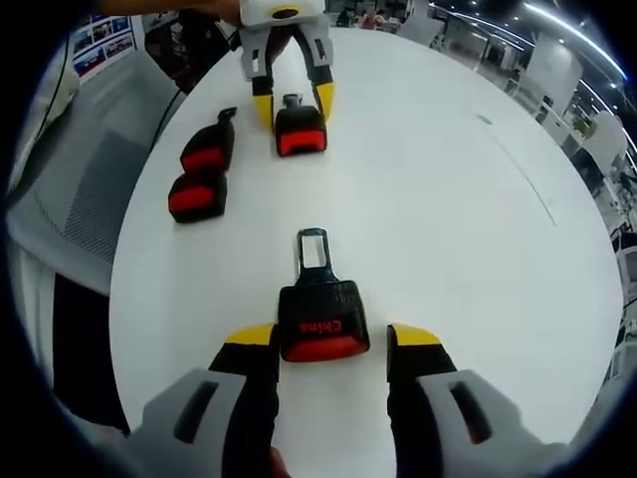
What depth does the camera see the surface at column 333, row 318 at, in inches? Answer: 4.5
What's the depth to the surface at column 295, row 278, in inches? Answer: 6.1
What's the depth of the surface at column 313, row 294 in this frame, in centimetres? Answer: 12.6
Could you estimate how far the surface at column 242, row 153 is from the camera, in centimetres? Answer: 22.3
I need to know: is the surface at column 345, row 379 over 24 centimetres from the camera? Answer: No.
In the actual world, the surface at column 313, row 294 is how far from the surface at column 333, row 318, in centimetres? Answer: 2.0
